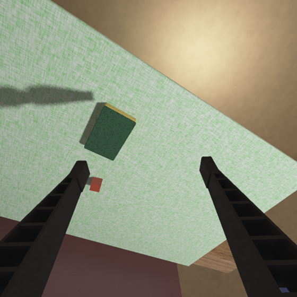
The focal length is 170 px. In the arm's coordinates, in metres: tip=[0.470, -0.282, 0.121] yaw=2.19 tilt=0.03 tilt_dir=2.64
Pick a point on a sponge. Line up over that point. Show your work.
Sponge: pixel (110, 132)
Spot straight below the gripper: (142, 99)
Error right in the picture ≈ -0.069 m
Error up in the picture ≈ -0.057 m
Picture right, in the arm's axes = (cos(yaw), sin(yaw)) = (cos(2.19), sin(2.19)) = (-0.580, 0.814)
Picture up, in the arm's axes = (-sin(yaw), cos(yaw)) = (-0.814, -0.580)
Move = error right · picture right + error up · picture up = -0.069 · (-0.580, 0.814) + (-0.057) · (-0.814, -0.580) = (0.086, -0.023) m
New position = tip + move = (0.470, -0.282) + (0.086, -0.023) = (0.556, -0.305) m
Distance to move = √(0.086² + (-0.023)²) = 0.089 m
Lined up already (within 0.02 m)? 0.089 ≥ 0.02, so no
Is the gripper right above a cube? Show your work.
Cube: pixel (96, 184)
Spot straight below the gripper: (142, 99)
Error right in the picture ≈ -0.127 m
Error up in the picture ≈ -0.197 m
Picture right, in the arm's axes = (cos(yaw), sin(yaw)) = (cos(2.19), sin(2.19)) = (-0.580, 0.814)
Picture up, in the arm's axes = (-sin(yaw), cos(yaw)) = (-0.814, -0.580)
Move = error right · picture right + error up · picture up = -0.127 · (-0.580, 0.814) + (-0.197) · (-0.814, -0.580) = (0.234, 0.011) m
New position = tip + move = (0.470, -0.282) + (0.234, 0.011) = (0.704, -0.271) m
Distance to move = √(0.234² + 0.011²) = 0.234 m
Lined up (within 0.02 m)? 0.234 ≥ 0.02, so no
